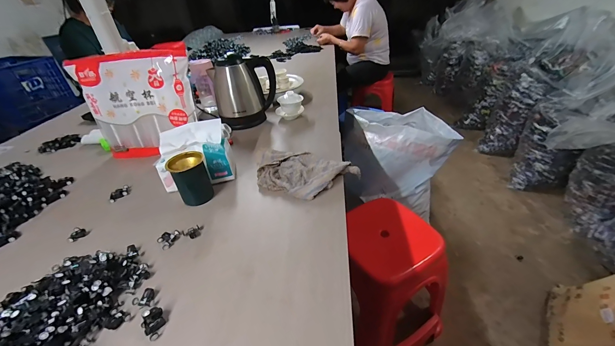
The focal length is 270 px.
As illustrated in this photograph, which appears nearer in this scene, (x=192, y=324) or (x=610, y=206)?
(x=192, y=324)

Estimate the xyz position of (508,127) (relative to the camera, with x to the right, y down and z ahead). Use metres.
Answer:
(1.324, -0.298, 1.745)

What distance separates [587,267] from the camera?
1150 millimetres

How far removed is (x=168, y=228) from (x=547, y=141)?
1804mm

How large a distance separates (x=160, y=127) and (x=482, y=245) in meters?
1.459

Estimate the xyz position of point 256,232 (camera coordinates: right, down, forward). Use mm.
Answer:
(-97, 113, 508)

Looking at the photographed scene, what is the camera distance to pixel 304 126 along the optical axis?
2.876ft

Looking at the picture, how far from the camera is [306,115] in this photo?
94.3 cm

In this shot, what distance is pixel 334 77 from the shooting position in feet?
4.153

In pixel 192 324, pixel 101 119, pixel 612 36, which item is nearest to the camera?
pixel 192 324

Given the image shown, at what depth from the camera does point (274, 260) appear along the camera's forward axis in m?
0.452

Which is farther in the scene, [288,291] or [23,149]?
[23,149]

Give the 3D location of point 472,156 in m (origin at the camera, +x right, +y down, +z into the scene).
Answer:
(1.162, -0.116, 1.870)

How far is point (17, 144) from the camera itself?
93.1cm

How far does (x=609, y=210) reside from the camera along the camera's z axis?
119.2 centimetres

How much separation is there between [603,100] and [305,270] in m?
1.827

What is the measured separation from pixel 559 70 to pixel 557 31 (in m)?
0.338

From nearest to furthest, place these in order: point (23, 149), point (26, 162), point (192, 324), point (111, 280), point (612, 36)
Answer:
1. point (192, 324)
2. point (111, 280)
3. point (26, 162)
4. point (23, 149)
5. point (612, 36)

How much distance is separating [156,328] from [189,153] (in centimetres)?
34.0

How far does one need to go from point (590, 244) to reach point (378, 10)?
5.643ft

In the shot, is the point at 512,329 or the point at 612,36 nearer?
the point at 512,329

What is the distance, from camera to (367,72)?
7.388 ft

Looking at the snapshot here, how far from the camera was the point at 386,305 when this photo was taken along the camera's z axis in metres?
0.768
